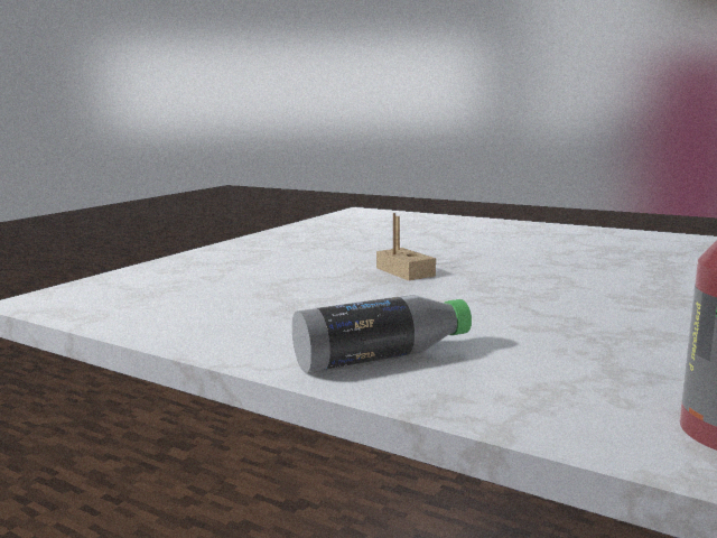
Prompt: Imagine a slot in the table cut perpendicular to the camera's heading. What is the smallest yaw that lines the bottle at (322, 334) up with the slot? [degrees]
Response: 23

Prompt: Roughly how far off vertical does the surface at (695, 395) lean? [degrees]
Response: 0

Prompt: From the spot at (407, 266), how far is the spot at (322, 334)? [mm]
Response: 294

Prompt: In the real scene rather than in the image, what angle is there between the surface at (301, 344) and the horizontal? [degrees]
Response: 90

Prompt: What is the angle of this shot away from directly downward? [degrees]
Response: 76

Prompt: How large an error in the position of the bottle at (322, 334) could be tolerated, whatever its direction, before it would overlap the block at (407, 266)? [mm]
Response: 194

